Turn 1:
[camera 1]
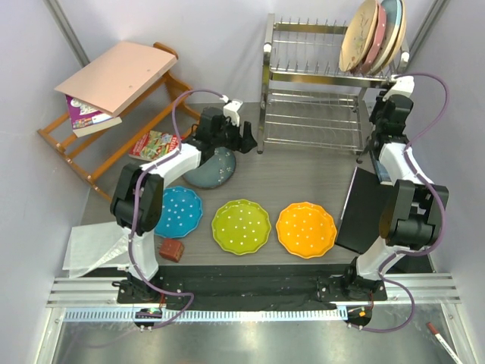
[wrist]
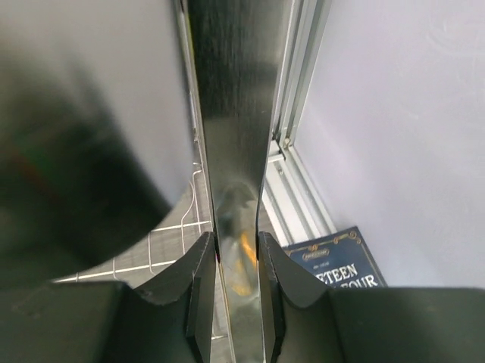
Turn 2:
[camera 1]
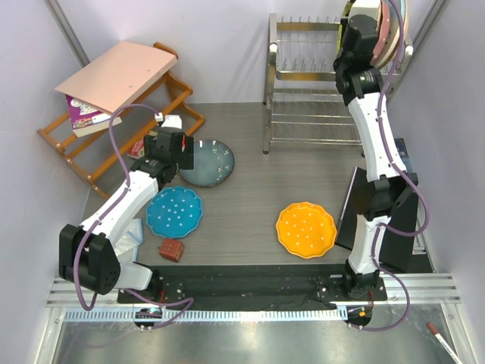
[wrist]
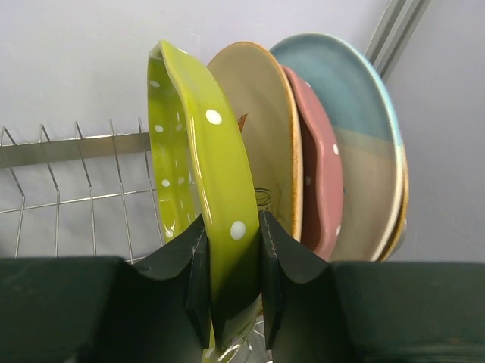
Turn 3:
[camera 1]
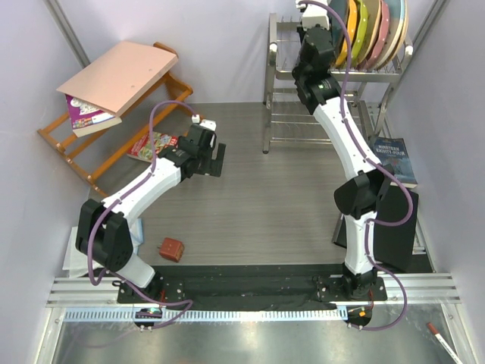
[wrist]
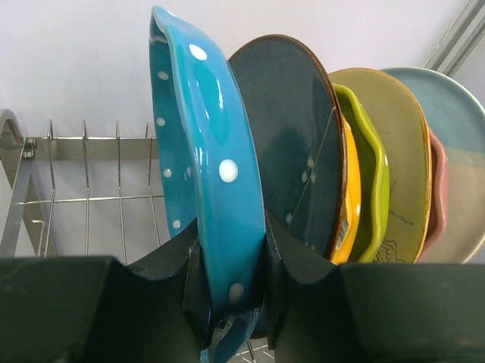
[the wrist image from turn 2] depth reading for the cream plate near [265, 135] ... 180 mm
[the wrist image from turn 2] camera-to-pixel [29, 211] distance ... 359 mm
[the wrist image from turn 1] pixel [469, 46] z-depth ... 202 mm
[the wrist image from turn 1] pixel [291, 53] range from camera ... 392 mm
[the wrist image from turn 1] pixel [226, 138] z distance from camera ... 80 mm
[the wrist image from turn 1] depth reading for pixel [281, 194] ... 407 mm
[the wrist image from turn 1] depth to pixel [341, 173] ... 411 mm
